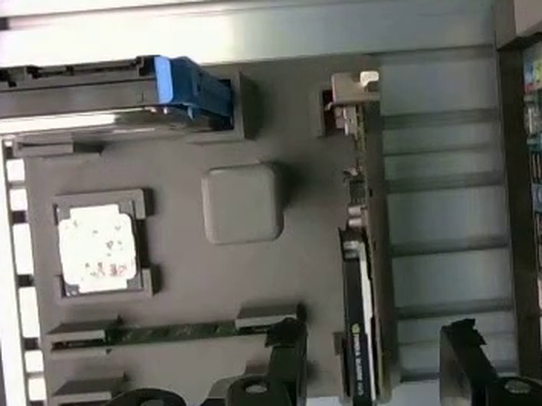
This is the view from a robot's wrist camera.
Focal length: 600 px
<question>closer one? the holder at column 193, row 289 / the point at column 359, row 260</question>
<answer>The point at column 359, row 260 is closest.</answer>
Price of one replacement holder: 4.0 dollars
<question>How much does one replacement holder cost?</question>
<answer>One replacement holder costs 4.0 dollars.</answer>
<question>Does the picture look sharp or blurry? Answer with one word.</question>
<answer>Blurry</answer>
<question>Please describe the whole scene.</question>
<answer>A grey board with raised holders carries several computer-like parts, including a green circuit stick near the bottom, a tall upright card on the right and a dark part with a blue end at the top left. A rounded grey block sits near the middle, with a pale square piece to its left. Dark gripper parts show along the bottom edge, and light metal slats or rails surround the board.</answer>
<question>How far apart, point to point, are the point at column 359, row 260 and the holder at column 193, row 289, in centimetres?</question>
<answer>Estimated: 12.8 centimeters.</answer>
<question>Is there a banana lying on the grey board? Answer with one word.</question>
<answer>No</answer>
